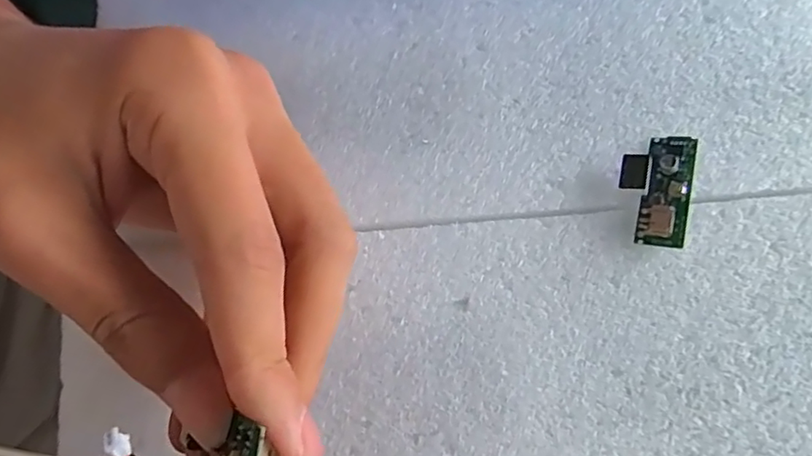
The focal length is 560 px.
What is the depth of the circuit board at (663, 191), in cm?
17.9
